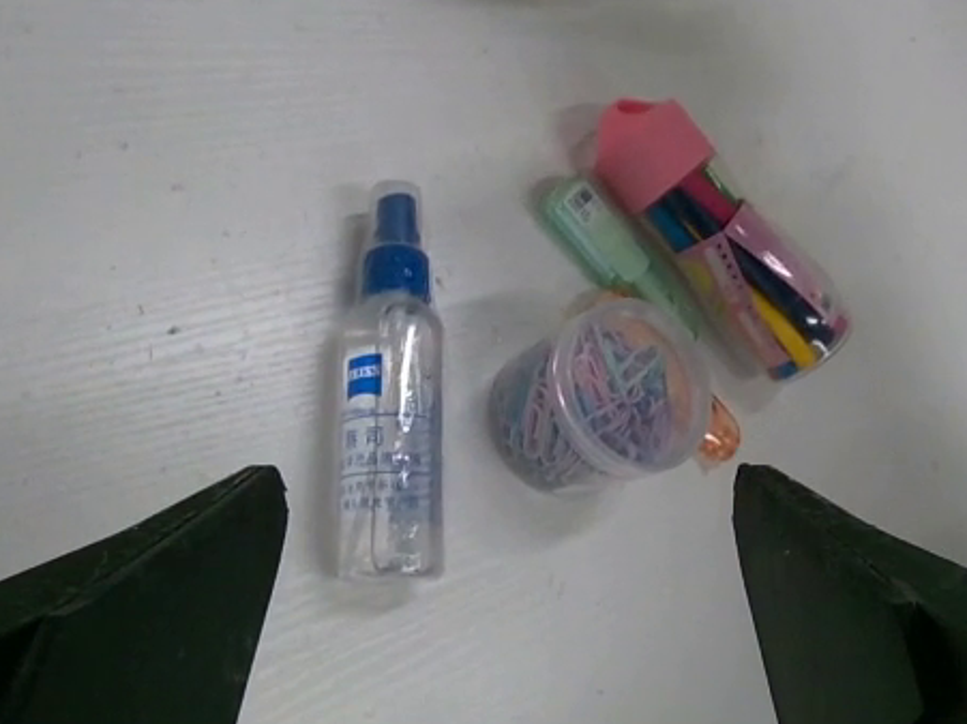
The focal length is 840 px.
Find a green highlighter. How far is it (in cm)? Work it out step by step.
Pixel: (605, 234)
Opposite edges: (595, 282), (639, 241)
Size in the image = √((639 - 595)² + (282 - 241)²) = 60 px
True size ≈ 2.5 cm
Distance = focal length · true size / size in the image = 840 · 2.5 / 60 = 35.0 cm
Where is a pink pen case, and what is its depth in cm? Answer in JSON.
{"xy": [723, 251], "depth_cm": 33.3}
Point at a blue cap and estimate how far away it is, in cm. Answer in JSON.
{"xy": [397, 268], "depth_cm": 27.3}
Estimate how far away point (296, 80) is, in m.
0.300
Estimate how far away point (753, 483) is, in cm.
13.6
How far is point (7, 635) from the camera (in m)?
0.077
